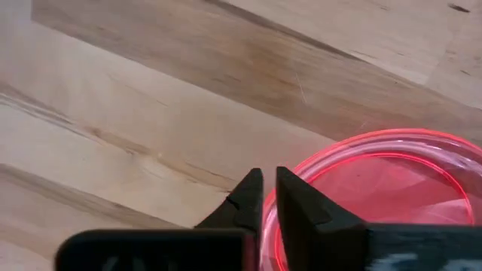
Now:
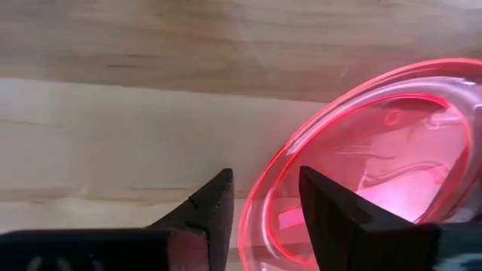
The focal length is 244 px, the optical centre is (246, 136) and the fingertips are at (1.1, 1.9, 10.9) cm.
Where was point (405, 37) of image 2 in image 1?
[413, 112]
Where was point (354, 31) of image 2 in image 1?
[374, 98]
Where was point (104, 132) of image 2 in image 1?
[190, 118]
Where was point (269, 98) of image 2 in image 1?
[303, 127]
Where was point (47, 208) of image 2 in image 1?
[132, 159]
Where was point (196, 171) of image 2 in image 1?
[235, 165]
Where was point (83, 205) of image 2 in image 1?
[154, 165]
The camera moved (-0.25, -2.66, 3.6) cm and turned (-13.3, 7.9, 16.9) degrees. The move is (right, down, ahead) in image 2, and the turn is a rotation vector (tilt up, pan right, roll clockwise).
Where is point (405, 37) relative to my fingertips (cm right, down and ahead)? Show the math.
In image 1: (413, 112)
Lens distortion: small
Corrected for the turn = (413, 112) rotated by (13.3, -7.9, -16.9) degrees = (356, 14)
Shift in x = 356 - 405 = -49 px
Pixels from centre = 356 - 246 = 110 px
Depth = (focal length * move right - pixels from centre * move ahead) / shift = (244 * (-0.25) - 110 * 3.6) / (-49) = (-61 - 396) / (-49) = -457 / (-49) = 9.3 cm
Right of the camera = (x - centre x) * depth / focal length = (405 - 246) * 9.3 / 244 = 6.1 cm
Down from the camera = (y - centre y) * depth / focal length = (37 - 136) * 9.3 / 244 = -3.8 cm
Offset = (right, down, depth) - fingertips = (6.1, -3.8, 9.3) - (1.1, 1.9, 10.9) = (5.0, -5.7, -1.6) cm
Between the fingers? no
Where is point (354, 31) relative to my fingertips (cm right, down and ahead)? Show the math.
In image 1: (374, 98)
Lens distortion: small
Corrected for the turn = (374, 98) rotated by (13.3, -7.9, -16.9) degrees = (318, 9)
Shift in x = 318 - 354 = -36 px
Pixels from centre = 318 - 246 = 72 px
Depth = (focal length * move right - pixels from centre * move ahead) / shift = (244 * (-0.25) - 72 * 3.6) / (-36) = (-61 - 259.2) / (-36) = -320.2 / (-36) = 8.9 cm
Right of the camera = (x - centre x) * depth / focal length = (354 - 246) * 8.9 / 244 = 3.9 cm
Down from the camera = (y - centre y) * depth / focal length = (31 - 136) * 8.9 / 244 = -3.8 cm
Offset = (right, down, depth) - fingertips = (3.9, -3.8, 8.9) - (1.1, 1.9, 10.9) = (2.8, -5.7, -2.0) cm
Between the fingers? no
